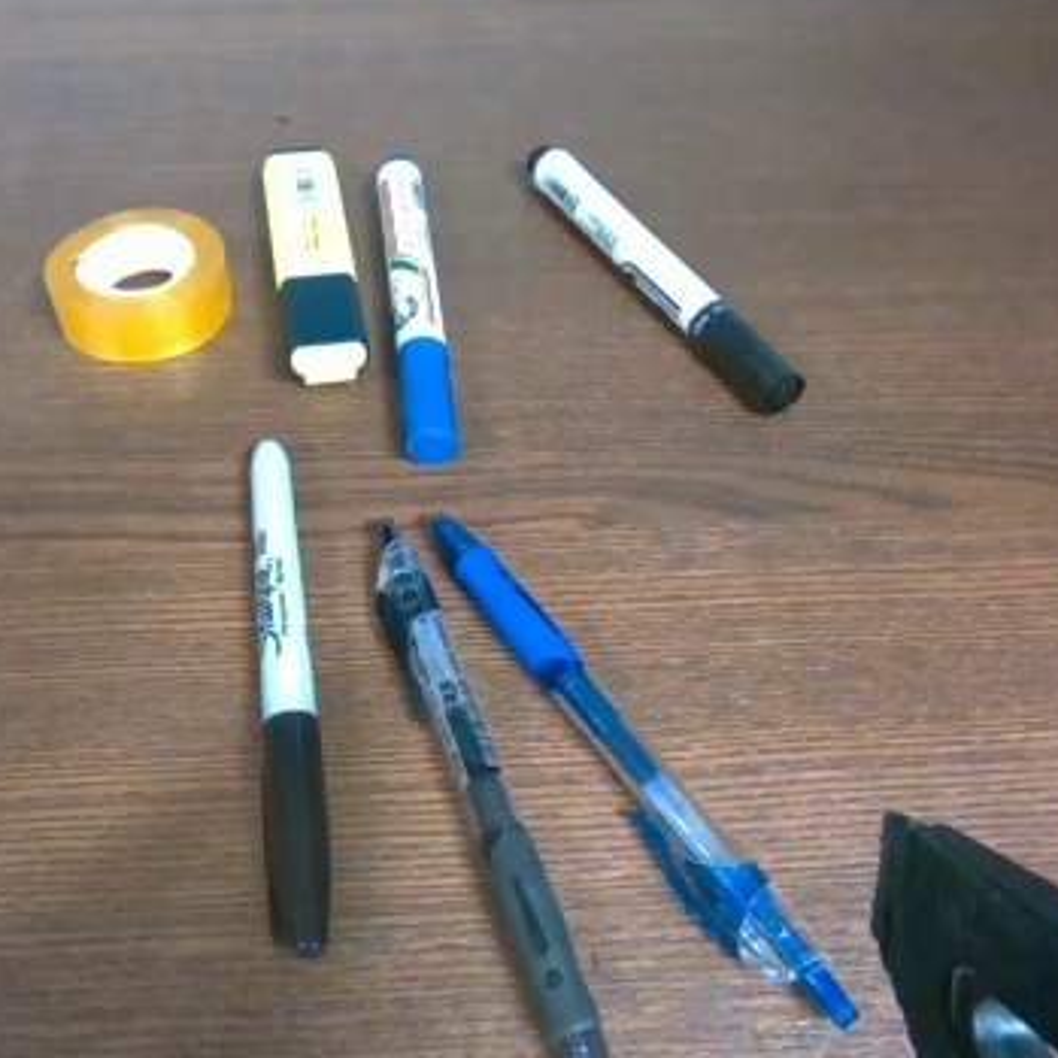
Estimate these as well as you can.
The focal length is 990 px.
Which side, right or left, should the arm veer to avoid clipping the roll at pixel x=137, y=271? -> Right
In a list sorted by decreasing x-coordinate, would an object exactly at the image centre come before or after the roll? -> Before
